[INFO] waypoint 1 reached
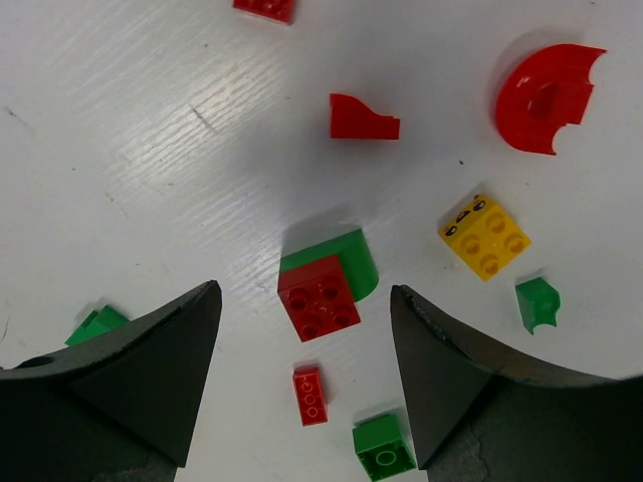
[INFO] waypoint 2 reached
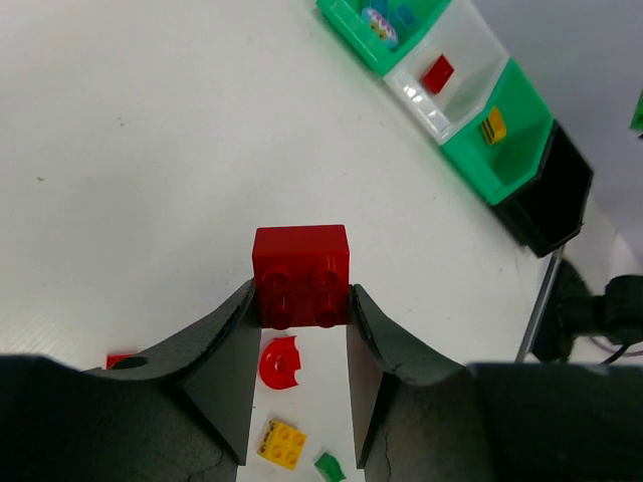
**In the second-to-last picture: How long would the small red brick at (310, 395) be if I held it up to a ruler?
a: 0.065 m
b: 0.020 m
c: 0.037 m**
c: 0.037 m

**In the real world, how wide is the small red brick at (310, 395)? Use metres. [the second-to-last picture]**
0.018 m

